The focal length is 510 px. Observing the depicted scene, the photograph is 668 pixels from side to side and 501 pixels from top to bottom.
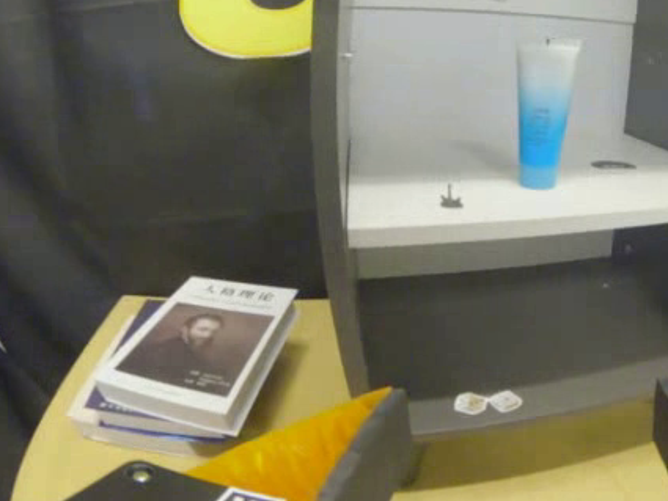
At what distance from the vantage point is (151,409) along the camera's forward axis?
0.540m

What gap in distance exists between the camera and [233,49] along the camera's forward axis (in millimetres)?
773

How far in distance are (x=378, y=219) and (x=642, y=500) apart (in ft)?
1.431

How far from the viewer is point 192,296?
0.746 m

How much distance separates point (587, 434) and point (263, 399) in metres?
0.425

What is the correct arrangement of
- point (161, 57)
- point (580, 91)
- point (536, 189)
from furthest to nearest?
point (161, 57), point (580, 91), point (536, 189)

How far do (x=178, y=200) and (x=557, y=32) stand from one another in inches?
27.48

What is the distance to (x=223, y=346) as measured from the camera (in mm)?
626

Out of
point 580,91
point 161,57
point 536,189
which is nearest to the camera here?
point 536,189

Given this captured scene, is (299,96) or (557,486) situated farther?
(299,96)

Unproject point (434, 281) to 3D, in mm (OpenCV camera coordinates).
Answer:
(132, 48, 666)

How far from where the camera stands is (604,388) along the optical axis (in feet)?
1.402

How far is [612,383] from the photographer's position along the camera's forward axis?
432 millimetres

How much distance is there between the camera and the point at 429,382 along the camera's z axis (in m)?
0.485

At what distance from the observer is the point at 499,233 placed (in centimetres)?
34.6

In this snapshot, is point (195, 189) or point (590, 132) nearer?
point (590, 132)

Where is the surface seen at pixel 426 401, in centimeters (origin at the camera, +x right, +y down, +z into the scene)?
(7.6, 16.4, 46.1)

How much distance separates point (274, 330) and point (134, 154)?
44.5 centimetres

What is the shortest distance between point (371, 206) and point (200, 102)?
54.8 cm

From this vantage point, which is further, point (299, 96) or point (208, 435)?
point (299, 96)

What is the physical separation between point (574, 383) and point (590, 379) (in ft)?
0.061

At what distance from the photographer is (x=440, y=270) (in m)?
0.700

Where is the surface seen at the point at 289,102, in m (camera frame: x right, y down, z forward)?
(-0.083, -0.266, 0.802)
